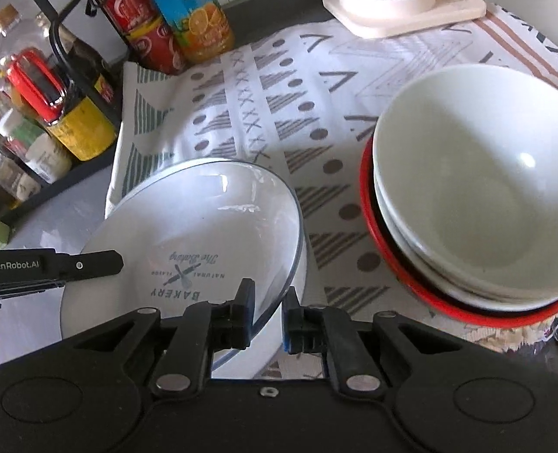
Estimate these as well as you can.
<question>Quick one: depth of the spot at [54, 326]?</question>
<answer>30.4 cm</answer>
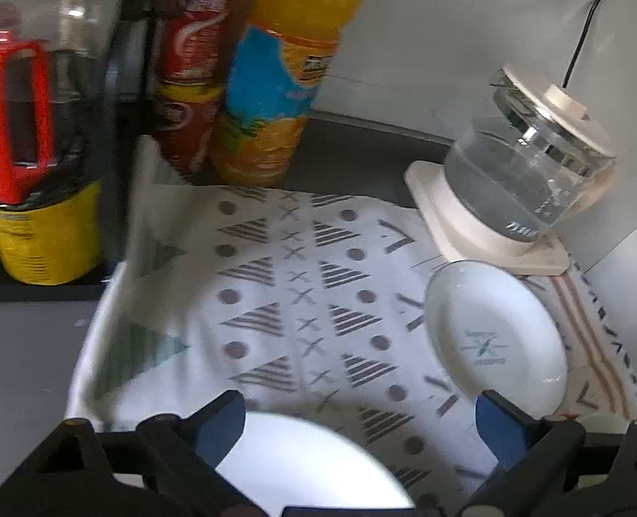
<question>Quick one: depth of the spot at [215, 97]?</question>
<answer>34.3 cm</answer>
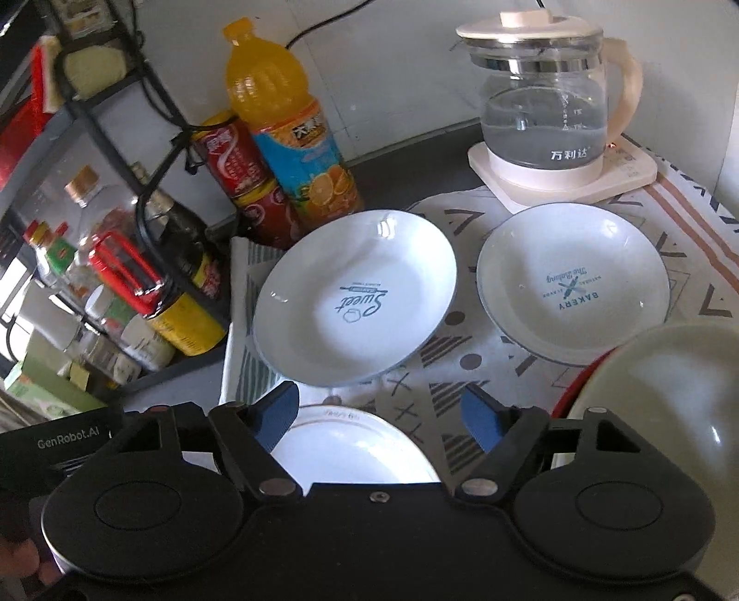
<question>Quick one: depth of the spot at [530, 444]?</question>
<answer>7.0 cm</answer>
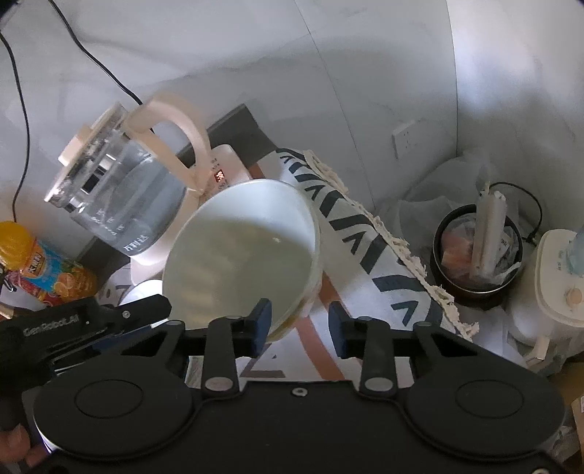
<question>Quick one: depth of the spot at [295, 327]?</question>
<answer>23.5 cm</answer>
